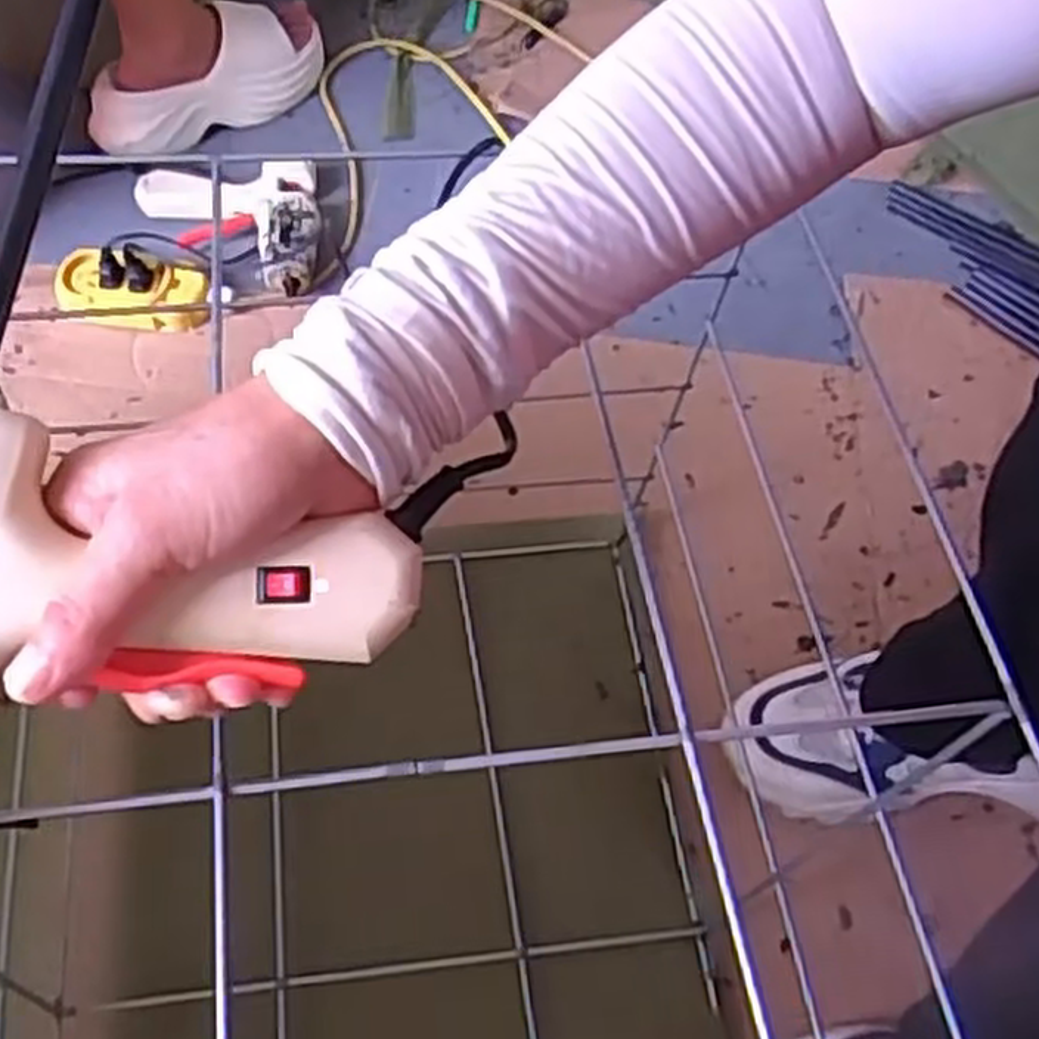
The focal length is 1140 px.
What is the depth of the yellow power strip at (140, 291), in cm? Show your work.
Edges: (52, 278), (208, 291)
Physical size ~ 13.3 cm
Size in pixels = sqrt((208 - 52)**2 + (291 - 278)**2) = 157 px
Depth = focal length * physical size / size in pixels = 1140 * 13.3 / 157 = 96.6 cm
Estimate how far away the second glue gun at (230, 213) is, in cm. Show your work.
Edges: (140, 213), (324, 214)
Physical size ~ 16.4 cm
Size in pixels = sqrt((324 - 140)**2 + (214 - 213)**2) = 184 px
Depth = focal length * physical size / size in pixels = 1140 * 16.4 / 184 = 101.6 cm
